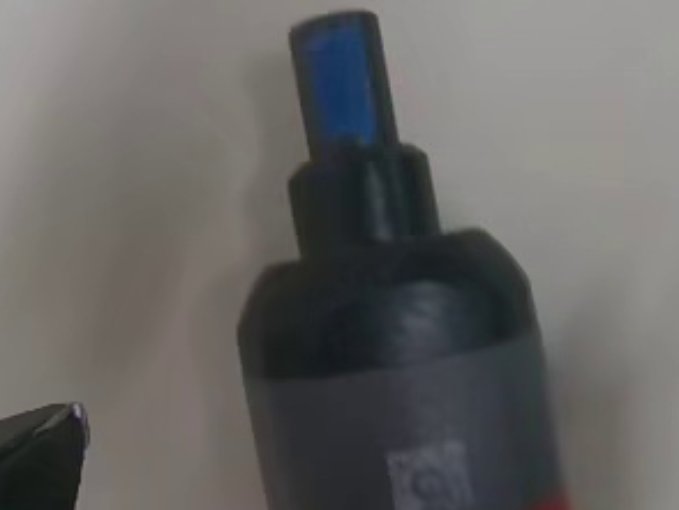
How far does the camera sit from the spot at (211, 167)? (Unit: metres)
0.113 m.

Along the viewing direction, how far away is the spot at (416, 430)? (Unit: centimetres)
9.2 cm.

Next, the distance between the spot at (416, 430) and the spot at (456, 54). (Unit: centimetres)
4.7 cm.

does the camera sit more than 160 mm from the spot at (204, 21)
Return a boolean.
False

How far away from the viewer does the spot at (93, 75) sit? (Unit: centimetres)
11.2 cm.

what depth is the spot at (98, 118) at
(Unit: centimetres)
11.2 cm.

